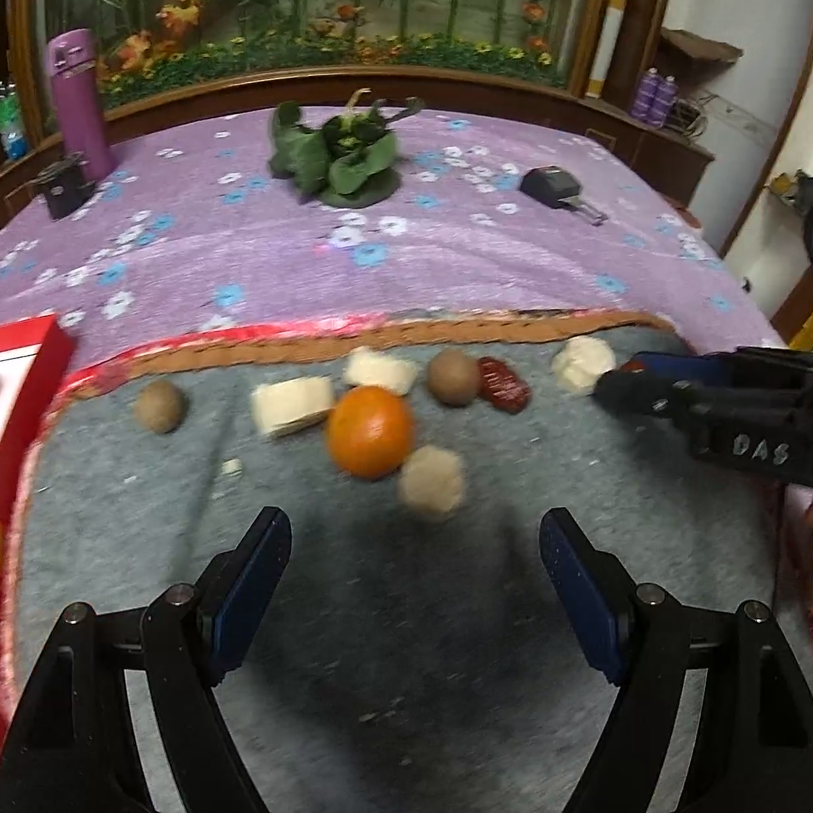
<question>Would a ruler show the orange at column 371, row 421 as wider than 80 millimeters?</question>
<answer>No</answer>
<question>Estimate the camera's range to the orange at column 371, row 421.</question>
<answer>Approximately 5.5 inches</answer>
